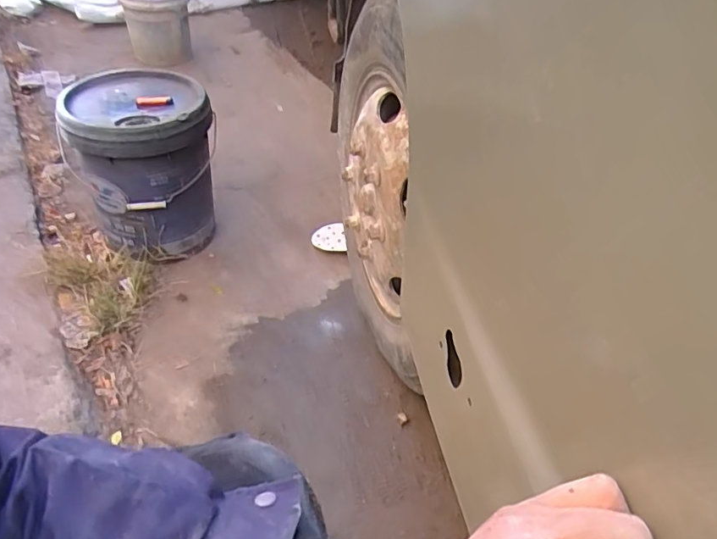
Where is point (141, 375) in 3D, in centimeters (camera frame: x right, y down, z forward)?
(-43.9, 21.3, 107.0)

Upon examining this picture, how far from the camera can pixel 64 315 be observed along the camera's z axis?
3.676ft

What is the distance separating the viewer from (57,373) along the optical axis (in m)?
1.03

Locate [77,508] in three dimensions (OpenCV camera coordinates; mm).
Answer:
(-151, 128, 285)

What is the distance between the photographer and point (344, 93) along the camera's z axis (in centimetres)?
107.4

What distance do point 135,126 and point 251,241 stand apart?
1.375 feet

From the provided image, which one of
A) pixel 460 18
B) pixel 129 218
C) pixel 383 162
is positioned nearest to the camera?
pixel 383 162

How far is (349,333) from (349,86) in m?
0.51

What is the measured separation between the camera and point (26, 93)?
2136 mm

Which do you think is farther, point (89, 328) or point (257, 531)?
point (89, 328)

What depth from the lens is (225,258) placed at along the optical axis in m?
1.34

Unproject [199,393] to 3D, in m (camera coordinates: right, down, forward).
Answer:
(-0.322, 0.251, 1.071)

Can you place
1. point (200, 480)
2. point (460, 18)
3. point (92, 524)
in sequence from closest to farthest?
1. point (92, 524)
2. point (200, 480)
3. point (460, 18)

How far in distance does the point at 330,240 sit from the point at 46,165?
0.92 m

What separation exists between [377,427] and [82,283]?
2.387 feet

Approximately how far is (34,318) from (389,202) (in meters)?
0.81

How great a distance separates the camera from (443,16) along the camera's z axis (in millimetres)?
1363

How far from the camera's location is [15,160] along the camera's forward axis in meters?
1.57

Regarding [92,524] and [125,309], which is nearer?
[92,524]

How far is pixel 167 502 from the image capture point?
293mm

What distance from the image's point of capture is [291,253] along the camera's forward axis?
1.34m

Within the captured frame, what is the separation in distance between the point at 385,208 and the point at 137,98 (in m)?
0.74

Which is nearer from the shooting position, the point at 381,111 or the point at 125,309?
the point at 381,111
